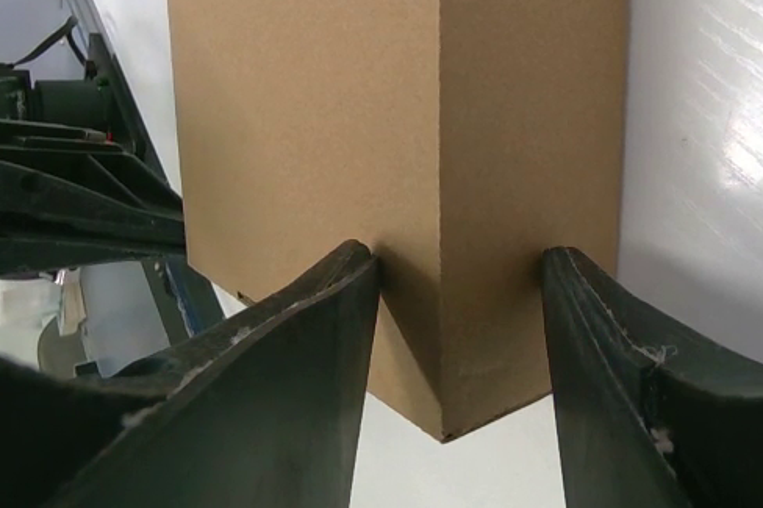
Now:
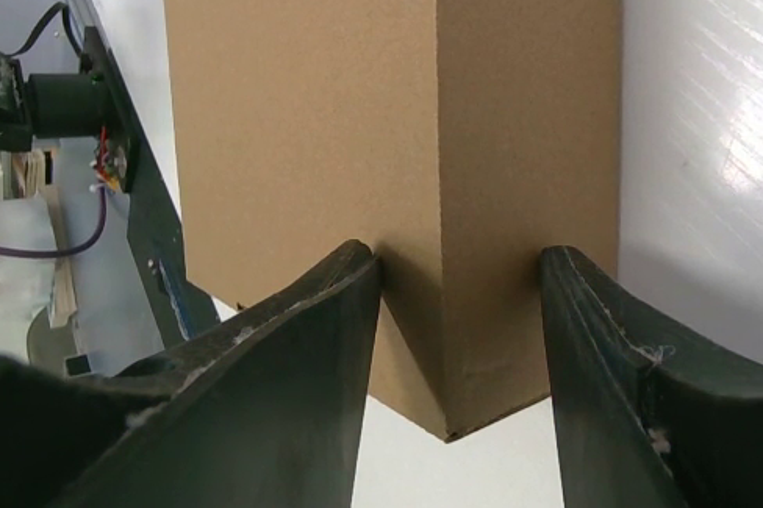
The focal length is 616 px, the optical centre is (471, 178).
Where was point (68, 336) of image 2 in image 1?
[77, 344]
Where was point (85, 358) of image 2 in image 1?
[94, 364]
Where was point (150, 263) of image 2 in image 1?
[157, 266]
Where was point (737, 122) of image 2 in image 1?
[735, 99]
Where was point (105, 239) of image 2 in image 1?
hidden
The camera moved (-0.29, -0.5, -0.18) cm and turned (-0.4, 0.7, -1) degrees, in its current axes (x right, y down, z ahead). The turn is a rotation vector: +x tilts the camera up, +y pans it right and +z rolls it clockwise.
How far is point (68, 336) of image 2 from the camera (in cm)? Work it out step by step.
Same point in image 1: (77, 344)
Lens distortion: small
Corrected for the turn = (77, 344) rotated by (0.4, -0.7, 1) degrees = (64, 334)
Disparity in x = 64 - 68 = -4 px, too small to triangulate
Estimated depth ≈ 96.5 cm
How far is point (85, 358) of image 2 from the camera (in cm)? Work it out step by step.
Same point in image 1: (94, 364)
Lens distortion: small
Corrected for the turn = (94, 364) rotated by (0.4, -0.7, 1) degrees = (81, 354)
Disparity in x = 81 - 85 = -4 px, too small to triangulate
Estimated depth ≈ 87.6 cm
